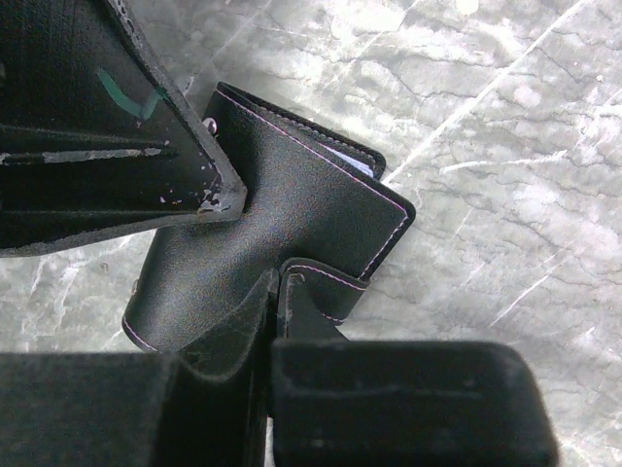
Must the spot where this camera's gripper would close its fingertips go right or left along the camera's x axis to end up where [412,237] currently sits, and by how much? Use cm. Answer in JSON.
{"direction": "right", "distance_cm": 5.1}

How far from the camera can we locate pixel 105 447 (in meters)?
0.03

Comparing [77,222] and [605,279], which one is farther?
[605,279]

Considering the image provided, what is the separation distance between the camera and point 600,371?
0.19m

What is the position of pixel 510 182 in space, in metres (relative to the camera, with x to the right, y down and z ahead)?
(0.077, -0.020, 0.165)

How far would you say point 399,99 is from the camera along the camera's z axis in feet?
0.52

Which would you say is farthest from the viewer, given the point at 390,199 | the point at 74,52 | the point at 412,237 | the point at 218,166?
the point at 412,237

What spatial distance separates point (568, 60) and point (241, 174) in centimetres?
12.5

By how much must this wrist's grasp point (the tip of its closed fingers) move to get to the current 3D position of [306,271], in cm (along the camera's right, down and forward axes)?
(0.8, -0.4, 0.7)

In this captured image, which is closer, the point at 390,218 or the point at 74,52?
the point at 74,52

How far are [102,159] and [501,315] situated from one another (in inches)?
6.43

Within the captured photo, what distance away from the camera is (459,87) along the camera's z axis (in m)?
0.16

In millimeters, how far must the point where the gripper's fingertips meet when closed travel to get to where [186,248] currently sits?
41

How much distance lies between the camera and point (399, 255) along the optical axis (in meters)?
0.17

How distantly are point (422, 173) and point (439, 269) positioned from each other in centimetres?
4.1

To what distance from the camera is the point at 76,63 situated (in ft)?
0.30

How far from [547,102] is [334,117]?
0.258ft

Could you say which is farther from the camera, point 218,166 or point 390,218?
point 390,218

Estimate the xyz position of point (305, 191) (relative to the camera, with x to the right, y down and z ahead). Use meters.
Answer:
(-0.002, -0.015, 0.151)

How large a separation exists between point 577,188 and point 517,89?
46mm

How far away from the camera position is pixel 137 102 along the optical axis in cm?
10.4

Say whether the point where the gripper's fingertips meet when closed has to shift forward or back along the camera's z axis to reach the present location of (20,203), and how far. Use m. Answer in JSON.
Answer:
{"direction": "back", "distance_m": 0.053}

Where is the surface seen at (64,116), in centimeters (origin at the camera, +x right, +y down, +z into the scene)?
(-5.6, -2.7, 9.4)

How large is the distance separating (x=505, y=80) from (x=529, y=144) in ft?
0.09

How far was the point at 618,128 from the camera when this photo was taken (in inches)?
6.25

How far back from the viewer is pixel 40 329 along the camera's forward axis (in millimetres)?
190

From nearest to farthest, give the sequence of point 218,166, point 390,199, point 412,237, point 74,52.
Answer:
point 74,52 < point 218,166 < point 390,199 < point 412,237
